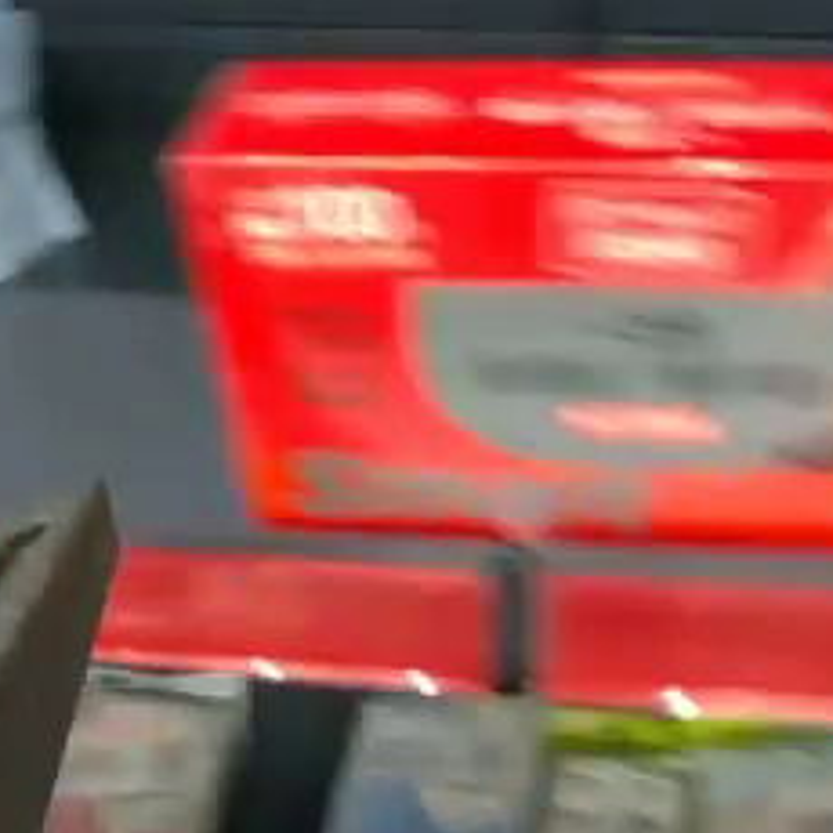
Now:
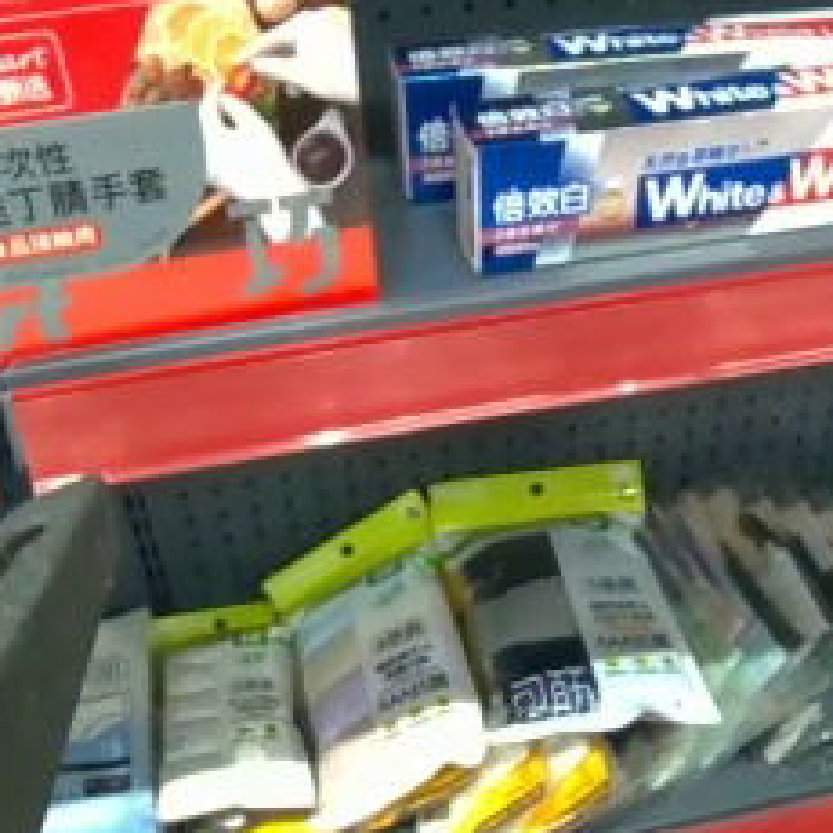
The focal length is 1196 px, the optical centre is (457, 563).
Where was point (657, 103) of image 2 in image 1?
out of view
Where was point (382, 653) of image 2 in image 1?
out of view
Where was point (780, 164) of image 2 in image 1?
out of view
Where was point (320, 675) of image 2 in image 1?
out of view
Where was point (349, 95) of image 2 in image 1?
out of view
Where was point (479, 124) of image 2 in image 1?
out of view
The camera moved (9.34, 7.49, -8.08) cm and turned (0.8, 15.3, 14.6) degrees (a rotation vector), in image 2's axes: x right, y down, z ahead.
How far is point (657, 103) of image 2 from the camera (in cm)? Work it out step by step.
Same point in image 1: out of view, so can't triangulate
Depth ~ 45.1 cm
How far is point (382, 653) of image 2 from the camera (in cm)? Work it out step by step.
Same point in image 1: out of view, so can't triangulate
Depth ~ 76.5 cm
